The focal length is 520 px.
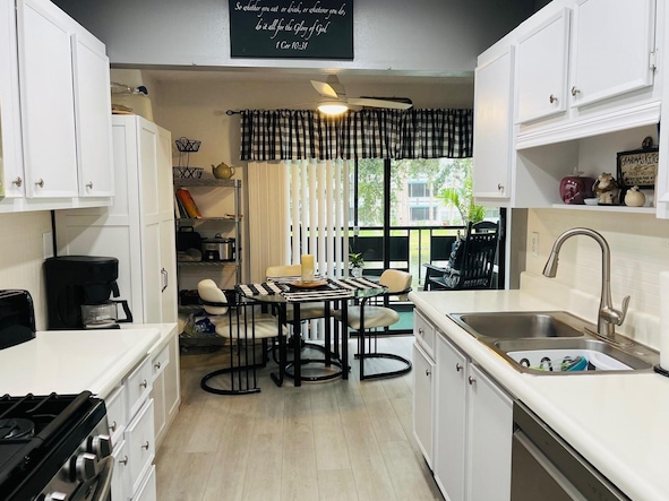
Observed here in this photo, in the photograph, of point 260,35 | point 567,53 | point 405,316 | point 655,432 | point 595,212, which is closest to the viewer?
point 655,432

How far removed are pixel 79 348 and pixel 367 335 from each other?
365 cm

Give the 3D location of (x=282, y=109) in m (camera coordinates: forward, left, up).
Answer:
(4.84, 0.48, 1.32)

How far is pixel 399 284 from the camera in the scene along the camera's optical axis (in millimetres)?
4259

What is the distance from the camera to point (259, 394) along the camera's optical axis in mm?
3875

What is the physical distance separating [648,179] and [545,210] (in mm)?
910

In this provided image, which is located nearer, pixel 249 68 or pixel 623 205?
pixel 623 205

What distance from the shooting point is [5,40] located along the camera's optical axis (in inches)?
68.7

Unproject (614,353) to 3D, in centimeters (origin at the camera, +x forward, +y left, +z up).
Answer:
(181, -97, -36)

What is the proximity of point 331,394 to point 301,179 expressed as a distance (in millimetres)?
2148

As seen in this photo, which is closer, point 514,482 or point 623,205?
point 514,482

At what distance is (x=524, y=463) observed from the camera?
4.93 ft

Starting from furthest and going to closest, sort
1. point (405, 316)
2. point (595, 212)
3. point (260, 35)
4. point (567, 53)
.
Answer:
point (405, 316) > point (260, 35) > point (595, 212) > point (567, 53)

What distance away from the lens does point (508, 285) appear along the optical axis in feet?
10.3

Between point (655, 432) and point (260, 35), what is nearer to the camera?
point (655, 432)

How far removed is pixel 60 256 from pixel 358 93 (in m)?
3.30

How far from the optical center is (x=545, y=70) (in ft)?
6.77

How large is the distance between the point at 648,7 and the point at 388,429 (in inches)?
103

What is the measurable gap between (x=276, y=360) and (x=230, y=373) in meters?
0.47

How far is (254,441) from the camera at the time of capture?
3.14m

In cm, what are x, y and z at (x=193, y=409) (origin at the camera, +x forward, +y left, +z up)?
(360, 97, -109)

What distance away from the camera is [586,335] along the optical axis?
2.00 metres

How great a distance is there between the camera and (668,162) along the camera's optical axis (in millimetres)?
1388
